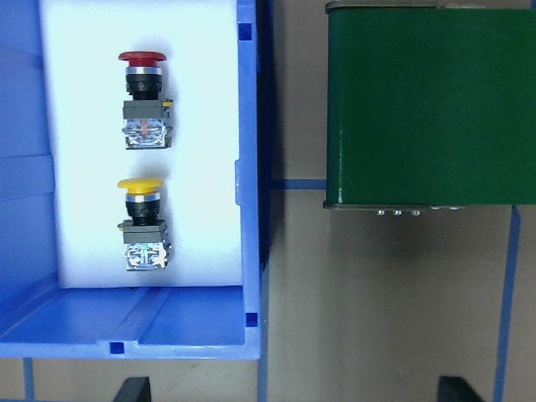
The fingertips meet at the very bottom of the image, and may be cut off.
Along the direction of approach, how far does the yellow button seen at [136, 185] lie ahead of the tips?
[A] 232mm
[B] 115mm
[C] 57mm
A
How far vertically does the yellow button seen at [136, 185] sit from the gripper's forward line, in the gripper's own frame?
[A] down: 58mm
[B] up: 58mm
B
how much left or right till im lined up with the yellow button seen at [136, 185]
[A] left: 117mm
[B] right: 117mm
A
